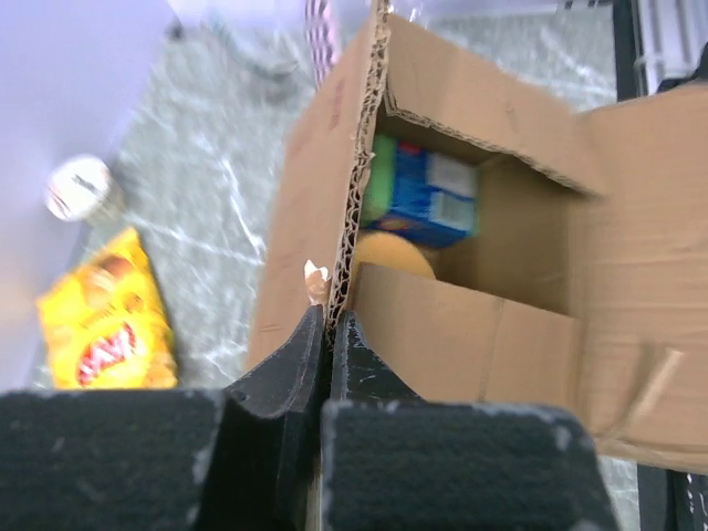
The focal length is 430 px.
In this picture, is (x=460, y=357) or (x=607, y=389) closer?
(x=460, y=357)

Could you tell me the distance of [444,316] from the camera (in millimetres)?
225

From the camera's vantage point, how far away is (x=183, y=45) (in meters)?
0.734

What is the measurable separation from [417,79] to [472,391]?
0.562 feet

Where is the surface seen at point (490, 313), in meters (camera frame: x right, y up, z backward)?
(0.075, -0.025, -0.235)

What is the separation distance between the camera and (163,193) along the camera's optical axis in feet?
2.060

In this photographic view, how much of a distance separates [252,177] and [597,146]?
1.431 ft

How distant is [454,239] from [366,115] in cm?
24.4

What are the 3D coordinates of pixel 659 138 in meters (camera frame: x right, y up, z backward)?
(0.189, 0.080, -0.264)

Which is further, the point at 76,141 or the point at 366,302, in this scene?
the point at 76,141

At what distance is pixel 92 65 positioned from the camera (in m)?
0.628

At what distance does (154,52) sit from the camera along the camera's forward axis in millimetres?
733

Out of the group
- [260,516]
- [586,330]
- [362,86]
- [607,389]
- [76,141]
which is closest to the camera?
[260,516]

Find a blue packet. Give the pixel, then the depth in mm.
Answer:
[430,201], 335 mm

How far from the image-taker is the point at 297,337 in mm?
113

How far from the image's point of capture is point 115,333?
0.529m

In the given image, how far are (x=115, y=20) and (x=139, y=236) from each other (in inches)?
13.45

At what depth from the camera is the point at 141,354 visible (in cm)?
51.1
